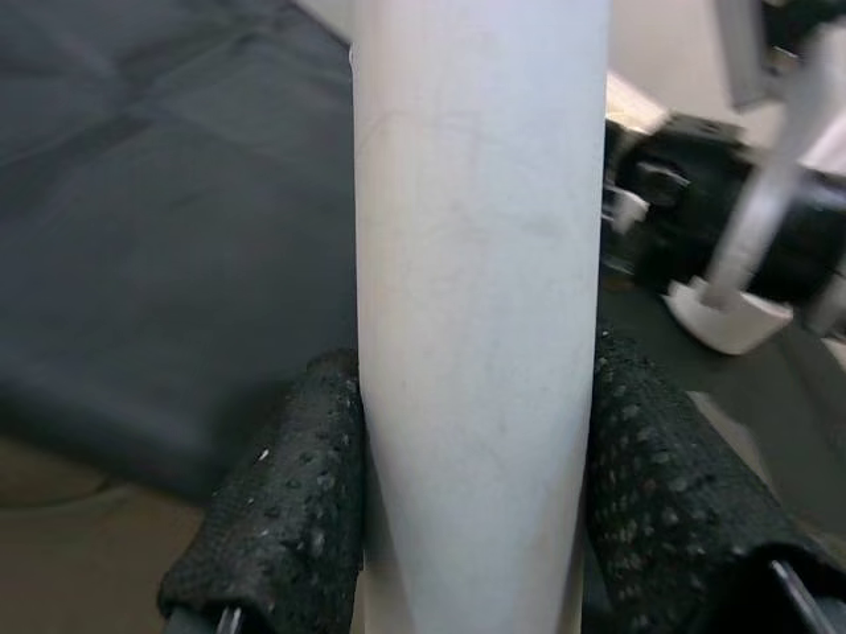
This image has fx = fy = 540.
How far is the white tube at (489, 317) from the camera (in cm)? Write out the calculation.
Physical span ≈ 3.2 cm
Endpoints: (358, 317), (595, 317)
Span in pixels = 595 - 358 = 237 px
Distance from the camera = focal length * physical span / span in pixels = 540 * 3.2 / 237 = 7.3 cm
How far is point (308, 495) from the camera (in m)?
0.059
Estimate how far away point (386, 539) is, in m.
0.075
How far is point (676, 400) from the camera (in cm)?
6.7
